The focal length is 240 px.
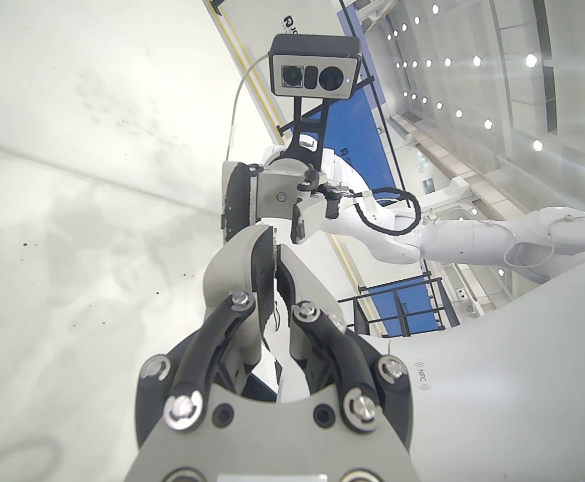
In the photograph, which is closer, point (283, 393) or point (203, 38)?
point (283, 393)

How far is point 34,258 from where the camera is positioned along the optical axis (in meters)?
0.145

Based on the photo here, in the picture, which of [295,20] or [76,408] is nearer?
[76,408]

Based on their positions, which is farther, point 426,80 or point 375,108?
point 426,80

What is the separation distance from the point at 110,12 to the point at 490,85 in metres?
7.244

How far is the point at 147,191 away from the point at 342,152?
10.279ft

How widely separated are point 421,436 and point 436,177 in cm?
706.5

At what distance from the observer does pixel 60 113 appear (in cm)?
18.3

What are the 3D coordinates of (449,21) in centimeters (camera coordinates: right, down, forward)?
(359.1, -503.0, 538.6)

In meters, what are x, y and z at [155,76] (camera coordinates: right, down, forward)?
(-0.182, -0.220, 0.308)

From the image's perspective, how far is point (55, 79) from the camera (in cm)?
18.4

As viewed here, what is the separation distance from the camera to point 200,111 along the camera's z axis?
387 millimetres

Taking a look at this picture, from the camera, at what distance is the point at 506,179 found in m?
5.242

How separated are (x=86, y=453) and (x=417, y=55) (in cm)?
922.4

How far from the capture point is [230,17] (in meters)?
2.430

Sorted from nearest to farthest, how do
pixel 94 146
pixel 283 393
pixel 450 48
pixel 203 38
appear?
pixel 94 146 → pixel 283 393 → pixel 203 38 → pixel 450 48

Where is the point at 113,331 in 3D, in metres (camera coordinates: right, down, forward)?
(-0.146, 0.074, 0.180)

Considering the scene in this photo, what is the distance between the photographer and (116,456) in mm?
153

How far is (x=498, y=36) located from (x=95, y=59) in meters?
7.115

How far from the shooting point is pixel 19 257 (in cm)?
13.7

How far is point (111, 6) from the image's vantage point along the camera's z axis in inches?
10.37

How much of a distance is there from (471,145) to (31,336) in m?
7.904

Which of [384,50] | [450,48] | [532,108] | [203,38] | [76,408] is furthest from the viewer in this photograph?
[384,50]
